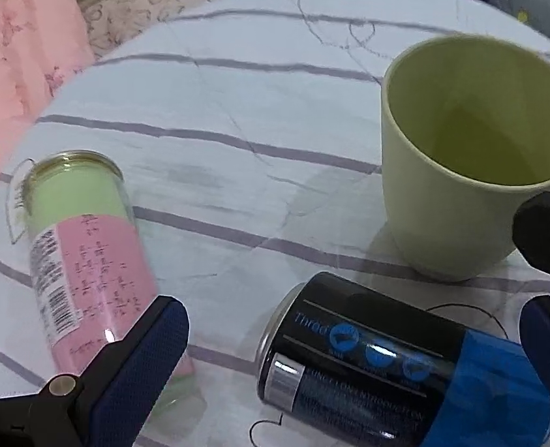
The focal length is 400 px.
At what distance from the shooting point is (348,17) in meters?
0.28

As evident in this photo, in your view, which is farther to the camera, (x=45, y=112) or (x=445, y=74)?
(x=45, y=112)

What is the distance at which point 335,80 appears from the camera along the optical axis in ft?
0.85

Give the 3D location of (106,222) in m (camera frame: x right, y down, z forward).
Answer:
(-0.085, 0.001, 0.188)

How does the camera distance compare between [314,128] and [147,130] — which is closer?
[314,128]

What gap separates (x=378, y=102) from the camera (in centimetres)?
24.5

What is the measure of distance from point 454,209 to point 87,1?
190.3cm

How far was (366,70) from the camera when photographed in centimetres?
25.8

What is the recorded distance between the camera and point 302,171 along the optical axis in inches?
9.24

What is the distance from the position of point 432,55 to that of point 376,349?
0.12 metres

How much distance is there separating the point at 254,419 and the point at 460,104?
18.0cm

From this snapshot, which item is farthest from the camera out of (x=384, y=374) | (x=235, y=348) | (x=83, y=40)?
(x=83, y=40)

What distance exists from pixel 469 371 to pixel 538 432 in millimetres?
36

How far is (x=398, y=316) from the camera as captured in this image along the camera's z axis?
0.462 ft

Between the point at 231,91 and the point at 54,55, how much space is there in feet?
2.50

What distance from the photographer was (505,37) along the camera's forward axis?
0.818ft

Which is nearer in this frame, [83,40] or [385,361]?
[385,361]

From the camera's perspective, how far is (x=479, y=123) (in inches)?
6.36

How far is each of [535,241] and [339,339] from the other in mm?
81

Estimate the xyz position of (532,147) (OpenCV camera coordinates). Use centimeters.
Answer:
(10.9, -3.1, 14.4)

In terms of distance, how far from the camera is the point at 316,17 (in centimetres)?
29.1

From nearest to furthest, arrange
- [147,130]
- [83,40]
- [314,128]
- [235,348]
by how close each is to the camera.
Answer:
1. [235,348]
2. [314,128]
3. [147,130]
4. [83,40]

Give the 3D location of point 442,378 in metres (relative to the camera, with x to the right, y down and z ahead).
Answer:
(0.054, 0.054, 0.121)
